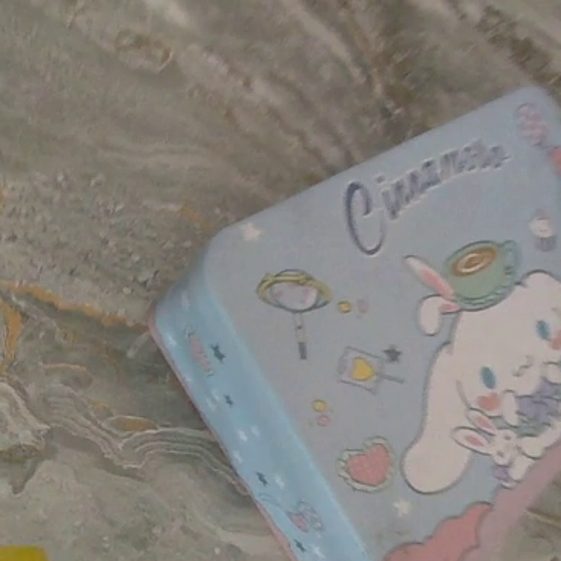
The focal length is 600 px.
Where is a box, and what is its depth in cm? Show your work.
Pixel: (399, 346)
Opposite edges: (335, 178), (505, 533)
Size in pixels = √((505 - 335)² + (533 - 178)²) = 394 px
Physical size ≈ 12.8 cm
Depth = focal length × physical size / size in pixels = 600 × 12.8 / 394 = 19.5 cm
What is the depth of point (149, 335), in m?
0.224
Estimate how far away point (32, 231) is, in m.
0.209
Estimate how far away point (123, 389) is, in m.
0.217
